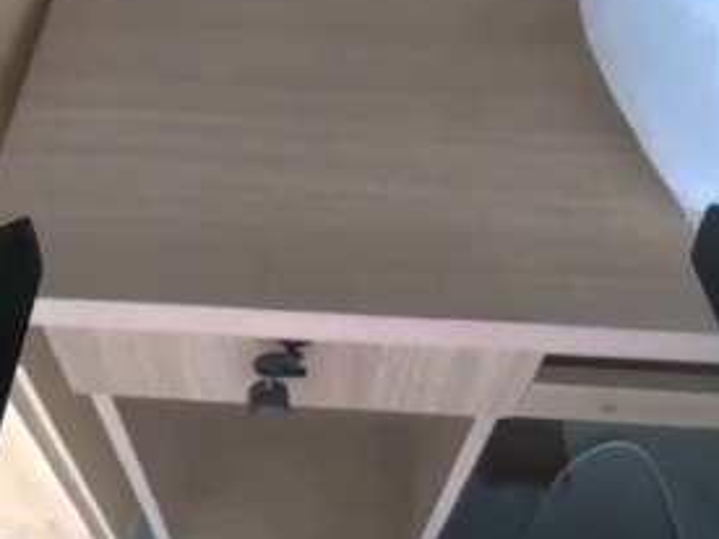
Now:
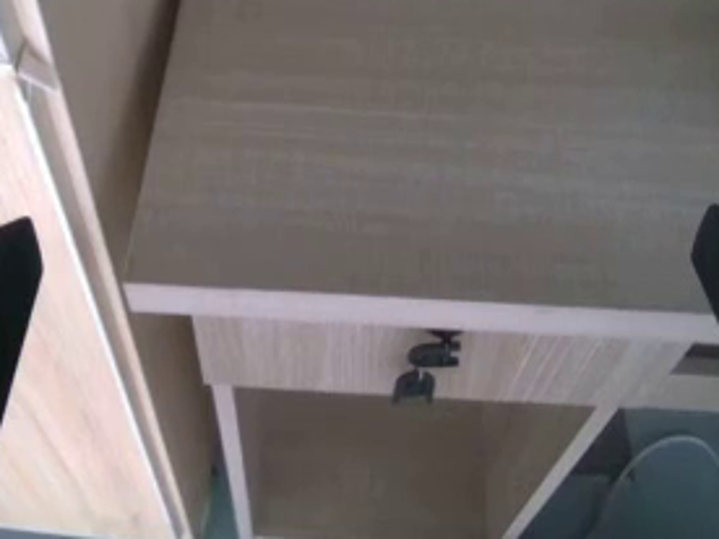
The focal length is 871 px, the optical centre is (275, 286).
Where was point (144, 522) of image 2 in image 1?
[61, 528]
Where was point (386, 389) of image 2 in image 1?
[242, 398]
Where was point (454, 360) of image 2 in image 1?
[302, 370]
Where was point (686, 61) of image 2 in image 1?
[551, 66]
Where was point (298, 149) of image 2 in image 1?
[147, 157]
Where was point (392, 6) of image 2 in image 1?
[260, 12]
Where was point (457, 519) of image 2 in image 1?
[381, 527]
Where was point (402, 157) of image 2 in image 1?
[252, 164]
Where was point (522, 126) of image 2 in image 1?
[377, 132]
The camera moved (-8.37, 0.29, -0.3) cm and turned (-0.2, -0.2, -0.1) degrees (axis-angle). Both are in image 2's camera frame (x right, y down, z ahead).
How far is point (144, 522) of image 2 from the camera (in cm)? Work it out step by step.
Same point in image 1: (61, 528)
Lens distortion: small
With the camera's turn undone = (61, 528) rotated by (0.2, 0.2, 0.1) degrees = (64, 524)
Shift in x = 64 - 144 = -80 px
Pixels from centre = 64 - 275 = -211 px
Depth = (focal length · move right - pixels from centre · move ahead) / shift = (871 · (-8.37) - (-211) · (-0.3)) / (-80) = (-7290.27 - 63.3) / (-80) = -7353.57 / (-80) = 91.9 cm
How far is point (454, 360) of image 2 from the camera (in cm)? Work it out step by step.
Same point in image 1: (302, 370)
Lens distortion: small
With the camera's turn undone = (302, 370) rotated by (0.2, 0.2, 0.1) degrees = (305, 367)
Shift in x = 305 - 454 = -149 px
Pixels from centre = 305 - 275 = 30 px
Depth = (focal length · move right - pixels from centre · move ahead) / shift = (871 · (-8.37) - 30 · (-0.3)) / (-149) = (-7290.27 - (-9)) / (-149) = -7281.27 / (-149) = 48.9 cm
